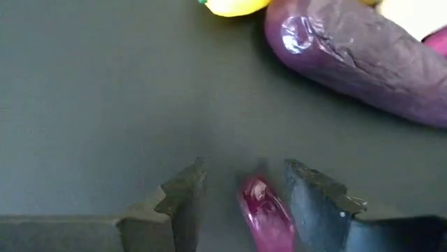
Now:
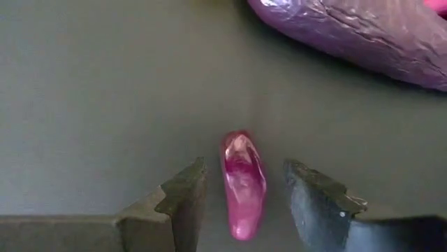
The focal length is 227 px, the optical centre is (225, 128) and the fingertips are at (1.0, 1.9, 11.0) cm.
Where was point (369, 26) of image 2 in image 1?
[395, 79]
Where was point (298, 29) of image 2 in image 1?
[318, 73]
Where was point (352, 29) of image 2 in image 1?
[378, 80]
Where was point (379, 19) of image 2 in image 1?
[404, 73]
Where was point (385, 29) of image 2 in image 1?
[410, 82]
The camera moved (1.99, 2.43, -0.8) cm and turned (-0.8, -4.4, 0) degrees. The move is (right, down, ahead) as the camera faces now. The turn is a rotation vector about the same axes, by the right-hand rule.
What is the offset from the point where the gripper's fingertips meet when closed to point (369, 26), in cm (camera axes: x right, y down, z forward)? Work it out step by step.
In image 1: (395, 79)
Lens distortion: small
Corrected for the turn = (395, 79) rotated by (0.8, 4.4, 0) degrees = (425, 72)
Shift in x = 425 - 369 = 56 px
Pixels from centre = 425 - 225 = 200 px
Depth = (focal length · move right - pixels from centre · move ahead) / shift = (227 · 1.99 - 200 · (-0.8)) / 56 = (451.73 - (-160)) / 56 = 611.73 / 56 = 10.9 cm
Right of the camera = (x - centre x) · depth / focal length = (369 - 225) · 10.9 / 227 = 6.9 cm
Down from the camera = (y - centre y) · depth / focal length = (26 - 128) · 10.9 / 227 = -4.9 cm
From the fingertips = (right, down, depth) - fingertips = (6.9, -4.9, 10.9) - (1.0, 1.9, 11.0) = (5.9, -6.8, -0.1) cm
Would the fingertips close on that exact spot? no
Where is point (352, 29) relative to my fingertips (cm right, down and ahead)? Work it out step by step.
In image 1: (378, 80)
Lens distortion: small
Corrected for the turn = (378, 80) rotated by (0.8, 4.4, 0) degrees = (405, 74)
Shift in x = 405 - 352 = 53 px
Pixels from centre = 405 - 225 = 180 px
Depth = (focal length · move right - pixels from centre · move ahead) / shift = (227 · 1.99 - 180 · (-0.8)) / 53 = (451.73 - (-144)) / 53 = 595.73 / 53 = 11.2 cm
Right of the camera = (x - centre x) · depth / focal length = (352 - 225) · 11.2 / 227 = 6.3 cm
Down from the camera = (y - centre y) · depth / focal length = (29 - 128) · 11.2 / 227 = -4.9 cm
From the fingertips = (right, down, depth) - fingertips = (6.3, -4.9, 11.2) - (1.0, 1.9, 11.0) = (5.3, -6.8, 0.2) cm
Would the fingertips close on that exact spot? no
